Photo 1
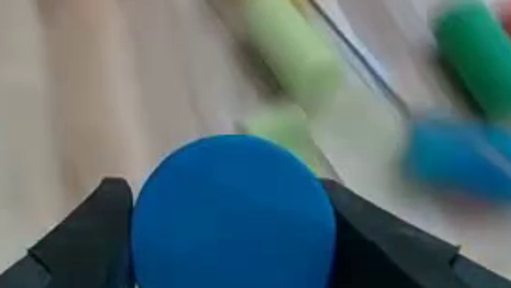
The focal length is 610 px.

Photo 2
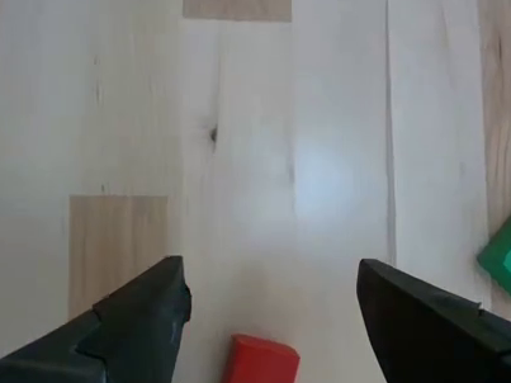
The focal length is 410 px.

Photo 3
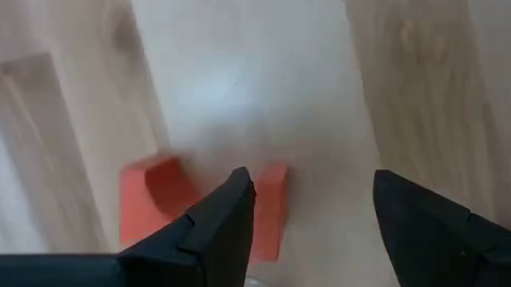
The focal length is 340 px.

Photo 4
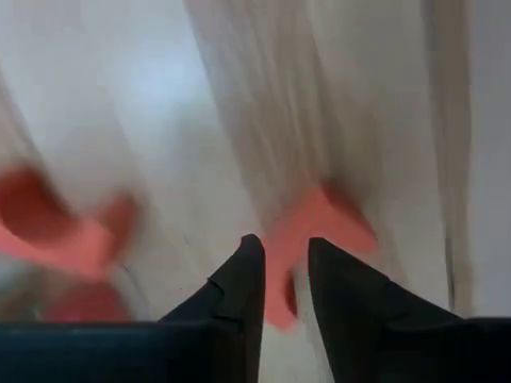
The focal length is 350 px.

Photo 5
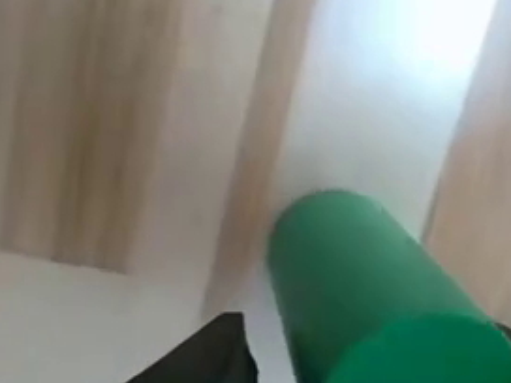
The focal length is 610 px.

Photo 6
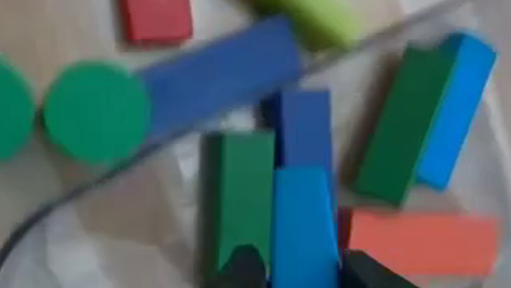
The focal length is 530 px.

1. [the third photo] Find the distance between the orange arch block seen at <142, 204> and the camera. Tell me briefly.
About 5.1 in.
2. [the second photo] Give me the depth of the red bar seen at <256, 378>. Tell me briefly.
Roughly 5.8 in.
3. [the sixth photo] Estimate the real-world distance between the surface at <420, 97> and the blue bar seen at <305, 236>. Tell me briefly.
I get 5.9 in.
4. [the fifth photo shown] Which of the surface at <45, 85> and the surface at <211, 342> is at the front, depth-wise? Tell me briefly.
That's the surface at <211, 342>.
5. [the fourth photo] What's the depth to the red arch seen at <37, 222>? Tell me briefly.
About 6.2 in from the camera.
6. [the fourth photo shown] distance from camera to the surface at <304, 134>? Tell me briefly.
6.1 in, roughly.
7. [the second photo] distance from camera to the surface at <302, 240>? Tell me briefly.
It's roughly 6.7 in from the lens.
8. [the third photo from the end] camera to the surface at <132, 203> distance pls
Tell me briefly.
Depth: 6.7 in.
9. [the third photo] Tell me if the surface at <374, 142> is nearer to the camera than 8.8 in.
yep
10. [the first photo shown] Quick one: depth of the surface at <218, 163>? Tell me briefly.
Roughly 3.5 in from the viewpoint.
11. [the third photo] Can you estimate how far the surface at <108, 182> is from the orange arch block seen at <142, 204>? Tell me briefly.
Looks like 1.7 in.
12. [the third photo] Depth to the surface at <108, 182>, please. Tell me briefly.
That's 6.4 in.
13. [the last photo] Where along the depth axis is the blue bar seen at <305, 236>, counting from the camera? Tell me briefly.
Its depth is about 4.6 in.
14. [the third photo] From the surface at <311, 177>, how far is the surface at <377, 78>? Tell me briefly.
It comes to 1.9 in.
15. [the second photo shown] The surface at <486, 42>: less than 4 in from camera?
nope
